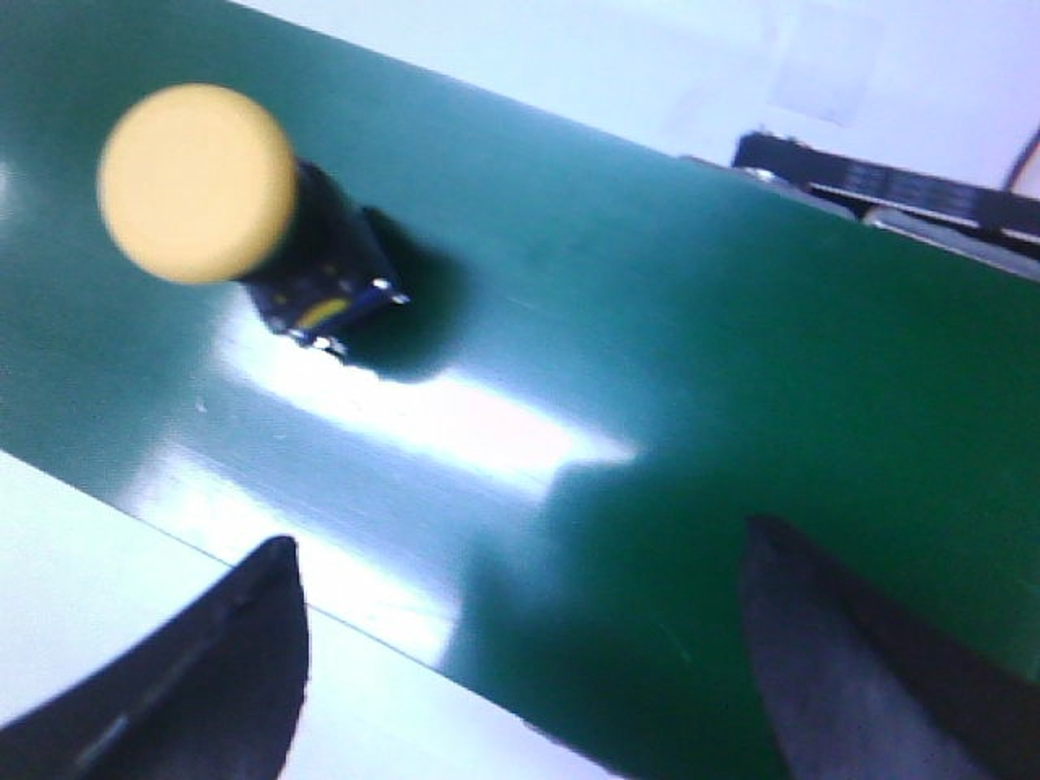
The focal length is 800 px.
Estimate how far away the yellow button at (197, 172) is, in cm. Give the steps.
Actual span ≈ 3.5 cm
Edges: (197, 85), (197, 281)
Span in the image = 281 − 85 = 196 px
Depth = focal length × actual span / span in the image = 800 × 3.5 / 196 = 14.3 cm
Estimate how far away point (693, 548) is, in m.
0.20
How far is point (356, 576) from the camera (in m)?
0.21
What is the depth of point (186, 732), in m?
0.08
